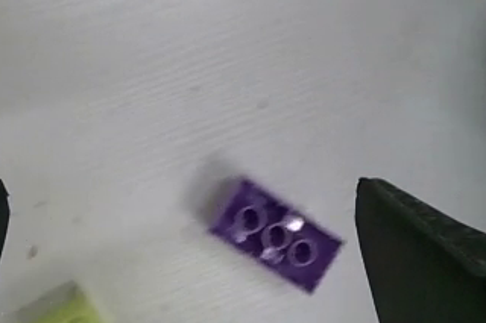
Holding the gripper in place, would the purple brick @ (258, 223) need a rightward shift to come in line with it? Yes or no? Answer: no
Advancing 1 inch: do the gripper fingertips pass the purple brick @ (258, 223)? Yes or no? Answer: no
